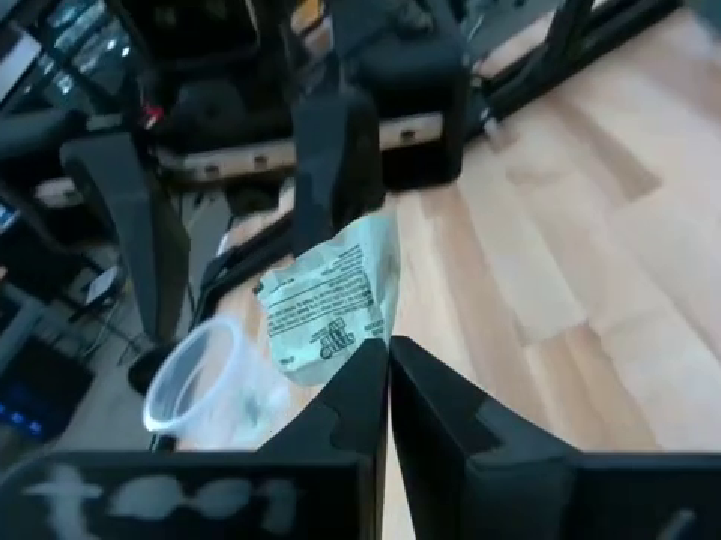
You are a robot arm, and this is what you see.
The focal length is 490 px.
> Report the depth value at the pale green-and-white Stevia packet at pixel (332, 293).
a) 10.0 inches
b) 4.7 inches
b
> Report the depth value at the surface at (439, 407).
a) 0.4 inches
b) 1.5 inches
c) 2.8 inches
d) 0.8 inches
c
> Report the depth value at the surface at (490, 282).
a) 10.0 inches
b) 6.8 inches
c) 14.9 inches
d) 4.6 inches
c
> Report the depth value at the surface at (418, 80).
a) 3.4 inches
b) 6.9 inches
b
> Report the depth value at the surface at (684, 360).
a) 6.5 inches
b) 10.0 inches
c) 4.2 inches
b
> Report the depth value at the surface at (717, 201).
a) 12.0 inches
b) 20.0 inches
a
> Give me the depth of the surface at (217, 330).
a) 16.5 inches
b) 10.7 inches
a
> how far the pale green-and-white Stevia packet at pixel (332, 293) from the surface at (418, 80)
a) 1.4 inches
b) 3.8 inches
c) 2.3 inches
b
